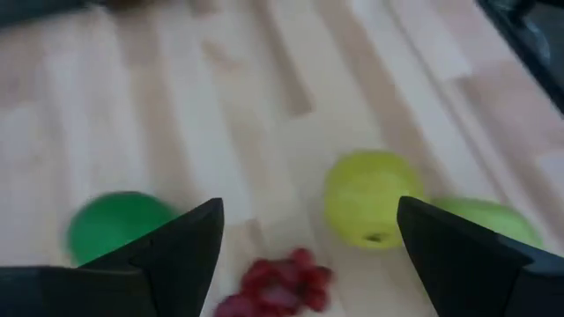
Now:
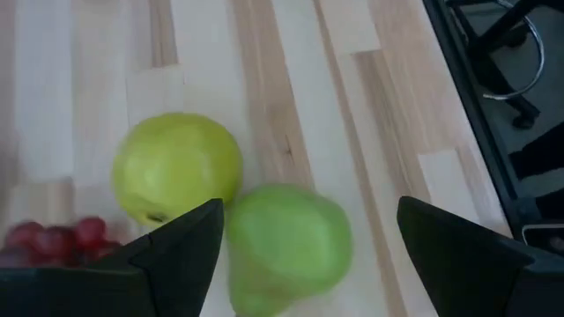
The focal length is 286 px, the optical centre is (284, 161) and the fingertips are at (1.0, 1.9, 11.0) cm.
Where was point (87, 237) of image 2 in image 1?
[305, 264]
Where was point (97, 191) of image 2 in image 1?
[280, 226]
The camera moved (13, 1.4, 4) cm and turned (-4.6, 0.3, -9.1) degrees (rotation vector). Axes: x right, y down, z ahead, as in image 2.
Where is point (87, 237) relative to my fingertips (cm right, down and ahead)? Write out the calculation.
Same point in image 1: (305, 264)
Lens distortion: small
With the camera's turn undone = (305, 264) rotated by (4.6, -0.3, 9.1) degrees = (289, 241)
Parallax in x = 289 − 87 = 202 px
Pixels from centre = 289 − 284 = 5 px
Depth = (focal length × move right − pixels from centre × move ahead) / parallax = (286 × 13 − 5 × 4) / 202 = (3718 − 20) / 202 = 3698 / 202 = 18.3 cm
Right of the camera ≈ -12.8 cm
Down from the camera ≈ 4.9 cm
From the fingertips = (right, down, depth) − fingertips = (-12.8, 4.9, 18.3) − (1.0, 1.9, 11.0) = (-13.8, 3.0, 7.3) cm
Between the fingers? no
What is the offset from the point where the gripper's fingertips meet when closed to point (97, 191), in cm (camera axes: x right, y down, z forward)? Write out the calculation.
Same point in image 1: (280, 226)
Lens distortion: small
With the camera's turn undone = (280, 226) rotated by (4.6, -0.3, 9.1) degrees = (270, 201)
Parallax in x = 270 − 97 = 173 px
Pixels from centre = 270 − 284 = -14 px
Depth = (focal length × move right − pixels from centre × move ahead) / parallax = (286 × 13 − (-14) × 4) / 173 = (3718 − (-56)) / 173 = 3774 / 173 = 21.8 cm
Right of the camera = (x − centre x) × depth / focal length = (97 − 284) × 21.8 / 286 = -14.3 cm
Down from the camera = (y − centre y) × depth / focal length = (191 − 161) × 21.8 / 286 = 2.3 cm
From the fingertips = (right, down, depth) − fingertips = (-14.3, 2.3, 21.8) − (1.0, 1.9, 11.0) = (-15.3, 0.4, 10.8) cm
Between the fingers? no
